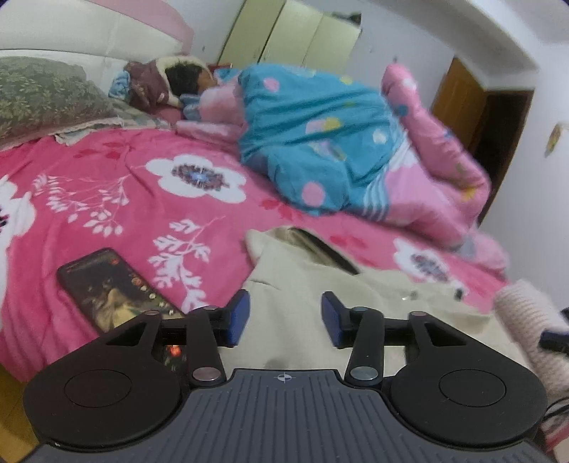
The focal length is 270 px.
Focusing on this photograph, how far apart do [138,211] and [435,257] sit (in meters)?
0.79

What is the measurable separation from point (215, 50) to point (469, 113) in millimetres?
2686

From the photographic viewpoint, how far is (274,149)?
0.67 metres

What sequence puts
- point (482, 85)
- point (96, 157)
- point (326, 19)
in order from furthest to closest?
1. point (482, 85)
2. point (326, 19)
3. point (96, 157)

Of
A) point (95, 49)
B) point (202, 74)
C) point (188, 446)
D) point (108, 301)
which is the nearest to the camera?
point (188, 446)

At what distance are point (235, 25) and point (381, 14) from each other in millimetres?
1548

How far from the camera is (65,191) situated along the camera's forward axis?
301mm

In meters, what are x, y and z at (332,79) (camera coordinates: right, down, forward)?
(0.181, -0.592, 0.890)

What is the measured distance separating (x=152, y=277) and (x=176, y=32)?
4.851 ft

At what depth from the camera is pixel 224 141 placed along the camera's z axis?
2.712ft

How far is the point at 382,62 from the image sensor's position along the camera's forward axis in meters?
2.20

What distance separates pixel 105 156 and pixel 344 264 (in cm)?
52.8

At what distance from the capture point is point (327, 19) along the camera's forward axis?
1.76 m

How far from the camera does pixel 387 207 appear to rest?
0.71 meters

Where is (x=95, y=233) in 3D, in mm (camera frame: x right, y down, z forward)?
(-230, -2, 265)

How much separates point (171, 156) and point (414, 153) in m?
0.87

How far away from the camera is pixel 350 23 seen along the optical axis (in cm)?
176.3

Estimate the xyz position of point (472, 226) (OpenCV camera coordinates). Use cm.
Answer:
(91.1, -4.2, 107.4)

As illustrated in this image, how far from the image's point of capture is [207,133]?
81.4 centimetres

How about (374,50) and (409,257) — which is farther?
(374,50)

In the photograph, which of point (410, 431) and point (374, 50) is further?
point (374, 50)

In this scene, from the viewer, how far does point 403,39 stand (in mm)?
2064
